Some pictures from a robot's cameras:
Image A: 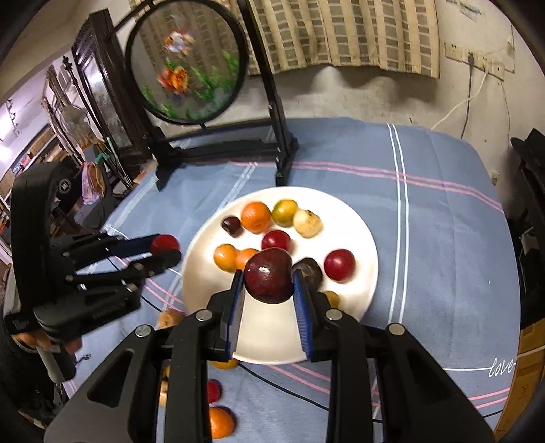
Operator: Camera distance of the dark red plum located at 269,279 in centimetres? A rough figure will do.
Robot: 12
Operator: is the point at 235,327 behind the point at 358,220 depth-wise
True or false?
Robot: false
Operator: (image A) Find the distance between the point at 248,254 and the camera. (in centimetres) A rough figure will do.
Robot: 26
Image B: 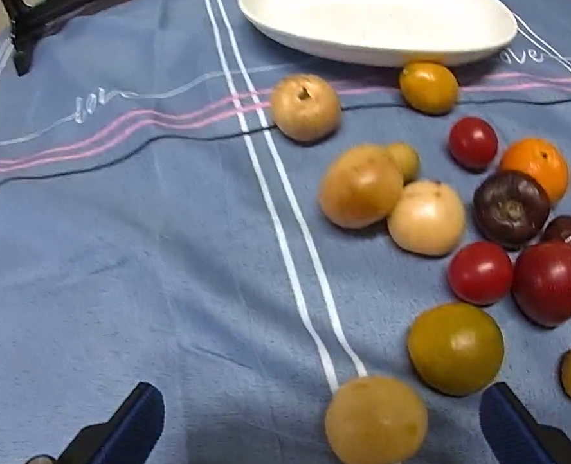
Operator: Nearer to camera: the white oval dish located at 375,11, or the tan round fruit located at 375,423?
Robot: tan round fruit
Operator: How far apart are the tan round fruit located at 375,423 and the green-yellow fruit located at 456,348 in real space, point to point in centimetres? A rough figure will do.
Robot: 4
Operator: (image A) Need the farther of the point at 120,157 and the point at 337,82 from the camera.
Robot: point at 120,157
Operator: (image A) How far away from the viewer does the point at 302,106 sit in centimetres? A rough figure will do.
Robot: 94
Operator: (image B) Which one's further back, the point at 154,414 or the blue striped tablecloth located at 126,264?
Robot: blue striped tablecloth located at 126,264
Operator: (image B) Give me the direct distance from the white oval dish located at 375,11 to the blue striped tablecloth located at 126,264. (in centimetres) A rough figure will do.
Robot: 33
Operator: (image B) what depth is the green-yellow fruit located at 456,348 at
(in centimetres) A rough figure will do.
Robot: 14
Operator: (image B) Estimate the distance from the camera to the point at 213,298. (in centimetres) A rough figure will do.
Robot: 19
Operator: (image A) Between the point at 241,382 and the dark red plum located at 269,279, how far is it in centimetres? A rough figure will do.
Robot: 18
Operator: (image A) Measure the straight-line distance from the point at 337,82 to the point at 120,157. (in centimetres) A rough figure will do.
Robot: 185
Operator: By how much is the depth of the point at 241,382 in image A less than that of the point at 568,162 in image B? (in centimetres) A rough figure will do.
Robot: 3
